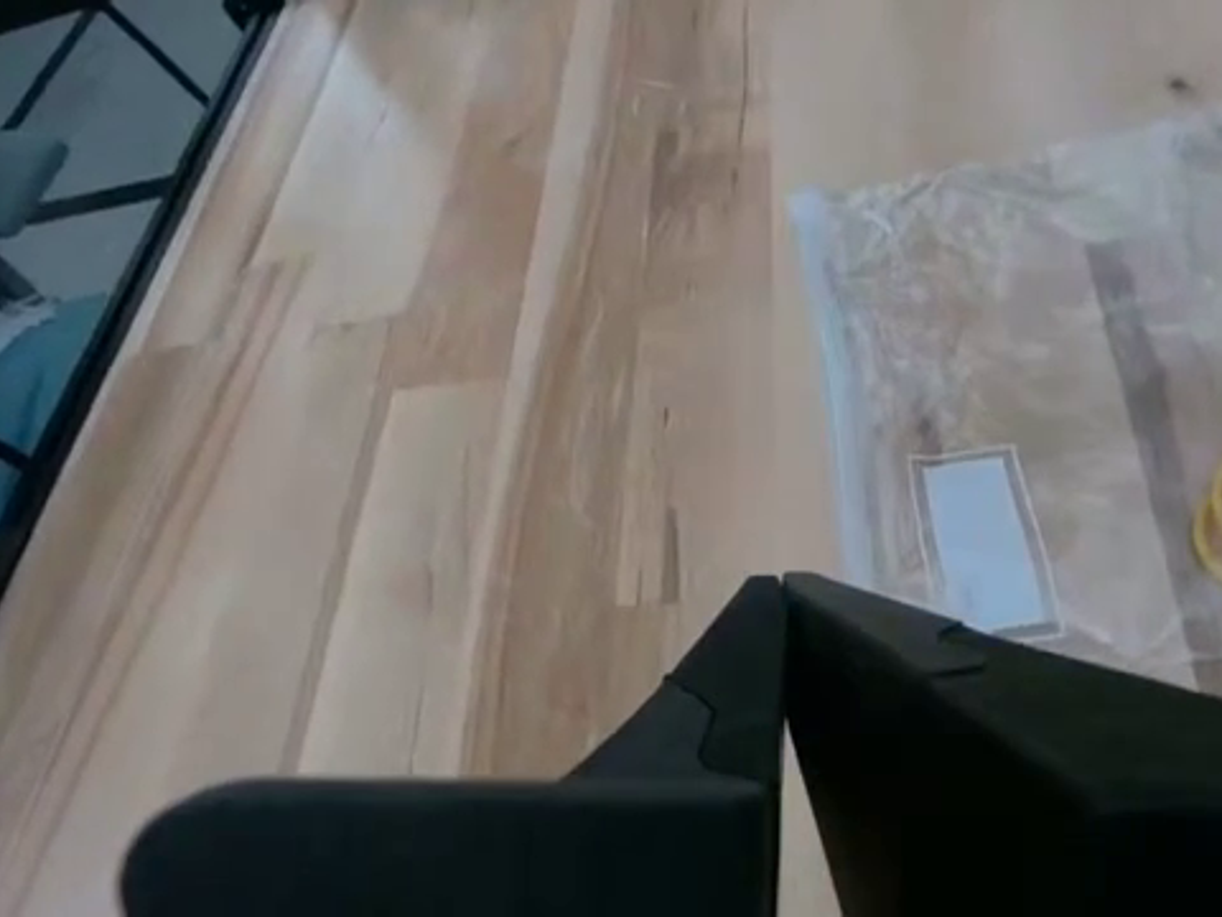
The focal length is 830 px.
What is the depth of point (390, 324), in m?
0.298
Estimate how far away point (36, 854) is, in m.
0.229
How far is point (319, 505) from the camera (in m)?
0.265
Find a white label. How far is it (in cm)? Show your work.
Position in the image: (983, 543)
Edge pixels: (928, 557), (1037, 532)
Apparent span = sqrt((1037 - 928)^2 + (557 - 532)^2) = 112 px
Physical span: about 2.7 cm
Depth = focal length * physical span / apparent span = 830 * 2.7 / 112 = 20.0 cm
